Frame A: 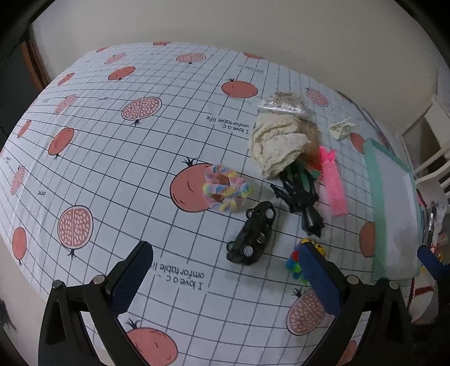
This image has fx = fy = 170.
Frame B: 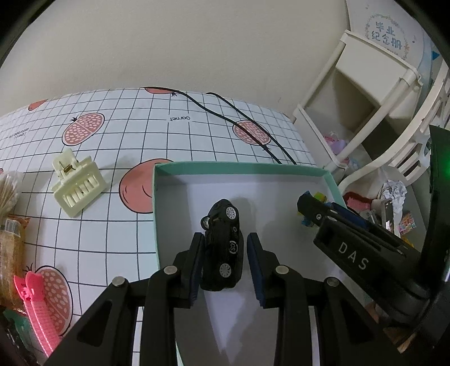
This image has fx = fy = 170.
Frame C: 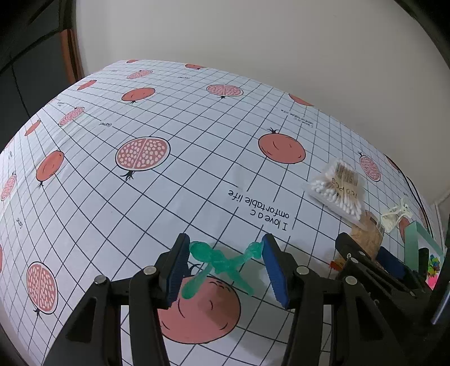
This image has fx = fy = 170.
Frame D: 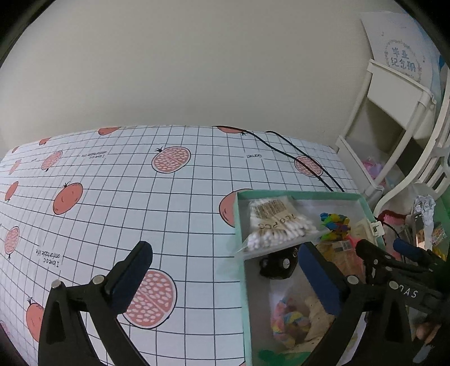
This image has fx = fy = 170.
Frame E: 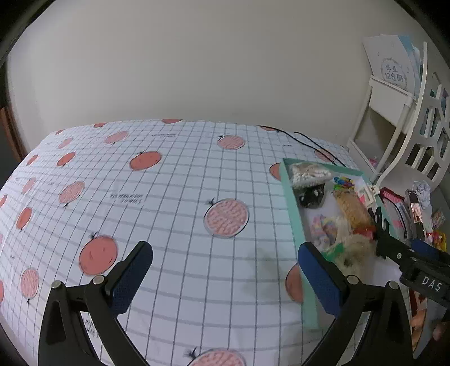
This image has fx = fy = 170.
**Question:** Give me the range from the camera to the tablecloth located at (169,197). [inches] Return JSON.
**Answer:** {"result_in": 10.6}

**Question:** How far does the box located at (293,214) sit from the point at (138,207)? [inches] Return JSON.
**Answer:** {"result_in": 9.5}

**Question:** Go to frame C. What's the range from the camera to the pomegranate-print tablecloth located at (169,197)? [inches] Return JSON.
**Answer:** {"result_in": 6.4}

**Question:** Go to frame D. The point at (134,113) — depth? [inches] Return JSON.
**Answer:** {"result_in": 14.8}

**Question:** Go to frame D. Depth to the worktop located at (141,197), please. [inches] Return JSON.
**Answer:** {"result_in": 8.7}

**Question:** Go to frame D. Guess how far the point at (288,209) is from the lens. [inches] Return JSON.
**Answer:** {"result_in": 6.7}

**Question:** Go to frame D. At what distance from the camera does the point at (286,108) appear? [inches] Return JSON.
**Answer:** {"result_in": 15.2}

